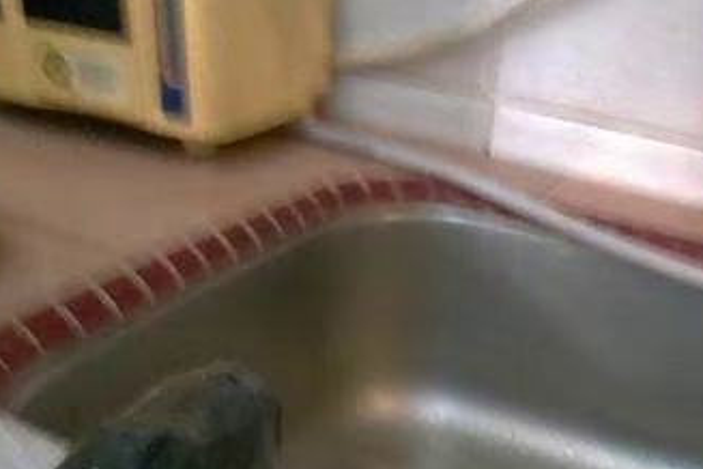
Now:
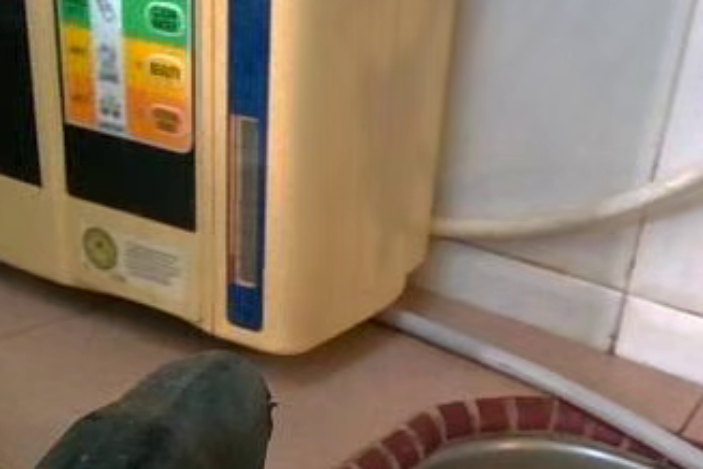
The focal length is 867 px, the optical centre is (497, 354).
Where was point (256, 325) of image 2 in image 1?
[186, 122]
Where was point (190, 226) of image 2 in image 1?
[126, 42]
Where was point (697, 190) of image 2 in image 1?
[539, 7]
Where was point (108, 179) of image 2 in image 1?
[57, 8]
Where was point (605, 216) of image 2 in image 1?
[468, 33]
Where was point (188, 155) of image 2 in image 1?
out of view
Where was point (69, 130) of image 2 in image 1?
out of view
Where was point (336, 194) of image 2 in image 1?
[240, 10]
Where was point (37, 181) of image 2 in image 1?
out of view
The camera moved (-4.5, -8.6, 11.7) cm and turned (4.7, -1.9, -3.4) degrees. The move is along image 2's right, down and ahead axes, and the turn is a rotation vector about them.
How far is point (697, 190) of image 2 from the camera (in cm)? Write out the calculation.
In image 1: (539, 7)
Lens distortion: small
Without the rotation = (539, 7) rotated by (-4.7, 1.9, 3.4) degrees = (584, 90)
Shift in x = 584 − 697 = -113 px
Pixels from centre = 584 − 497 = 87 px
Depth = (focal length × move right − pixels from centre × move ahead) ÷ shift = (867 × (-4.5) − 87 × 11.7) ÷ (-113) = (-3901.5 − 1017.9) ÷ (-113) = -4919.4 ÷ (-113) = 43.5 cm
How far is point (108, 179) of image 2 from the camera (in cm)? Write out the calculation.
In image 1: (57, 8)
Lens distortion: small
Without the rotation = (57, 8) rotated by (-4.7, 1.9, 3.4) degrees = (123, 69)
Shift in y = 69 − 179 = -110 px
Pixels from centre = 69 − 354 = -285 px
Depth = (focal length × move down − pixels from centre × move ahead) ÷ shift = (867 × (-8.6) − (-285) × 11.7) ÷ (-110) = (-7456.2 − (-3334.5)) ÷ (-110) = -4121.7 ÷ (-110) = 37.5 cm
